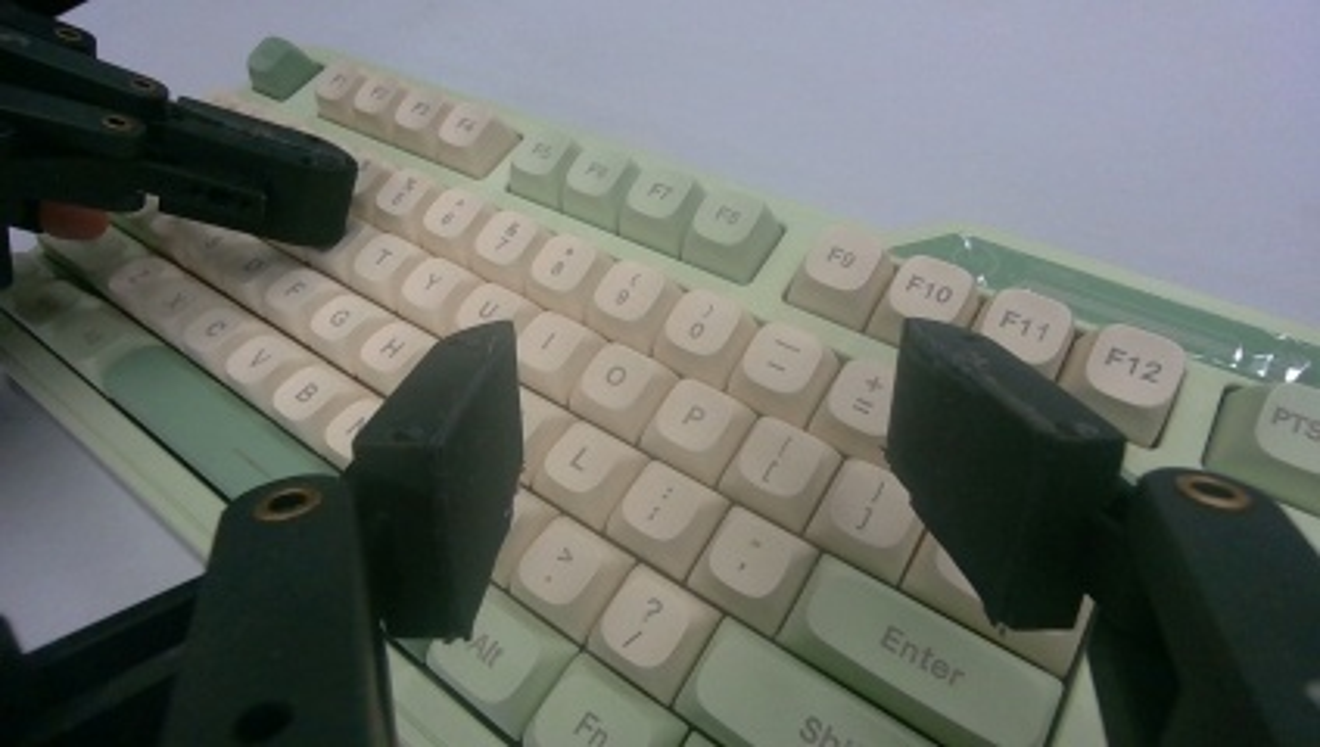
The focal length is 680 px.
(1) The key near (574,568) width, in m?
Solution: 0.017
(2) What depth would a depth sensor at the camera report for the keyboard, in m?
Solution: 0.117
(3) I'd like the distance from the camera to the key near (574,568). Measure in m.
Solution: 0.122
